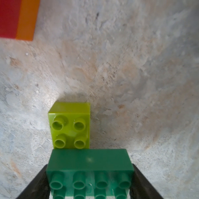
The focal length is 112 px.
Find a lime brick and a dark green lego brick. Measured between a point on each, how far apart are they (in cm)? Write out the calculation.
Lime brick: pixel (71, 126), depth ≈ 8.4 cm
Dark green lego brick: pixel (89, 172), depth ≈ 7.6 cm
Difference across the image ≈ 3.1 cm
Depth difference = 8.4 − 7.6 = 0.8 cm
Distance = √(difference across the image² + depth difference²) = √(3.1² + 0.8²) = 3.2 cm
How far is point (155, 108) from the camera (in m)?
0.10
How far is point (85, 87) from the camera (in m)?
0.10
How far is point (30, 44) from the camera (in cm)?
8.4
